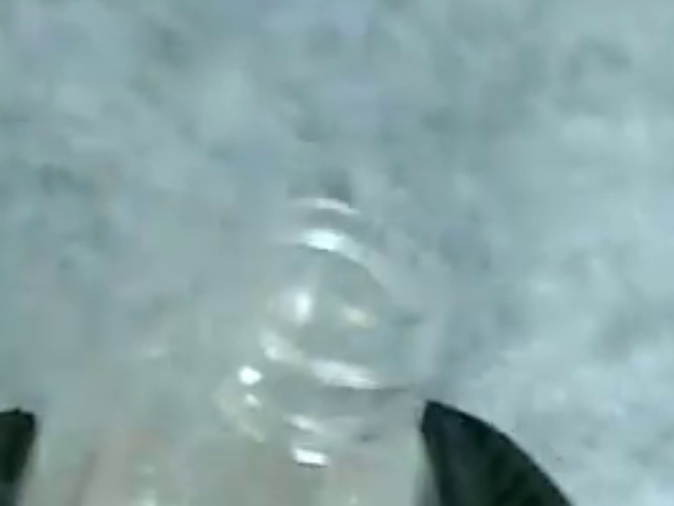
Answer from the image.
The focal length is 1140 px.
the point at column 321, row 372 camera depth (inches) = 4.8
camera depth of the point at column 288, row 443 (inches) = 4.9
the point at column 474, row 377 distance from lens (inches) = 4.9
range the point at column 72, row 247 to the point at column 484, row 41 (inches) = 1.8
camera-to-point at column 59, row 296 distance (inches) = 4.8
